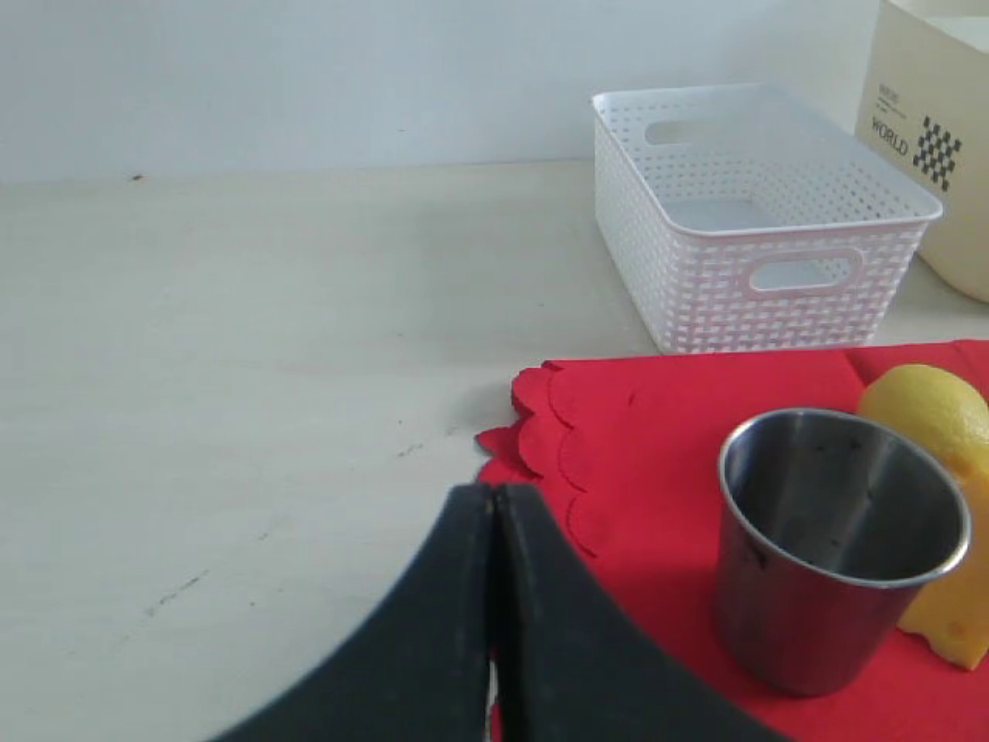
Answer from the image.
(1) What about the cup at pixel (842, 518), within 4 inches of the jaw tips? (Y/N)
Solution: N
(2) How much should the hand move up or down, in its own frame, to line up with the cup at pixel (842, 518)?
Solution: 3.7 inches down
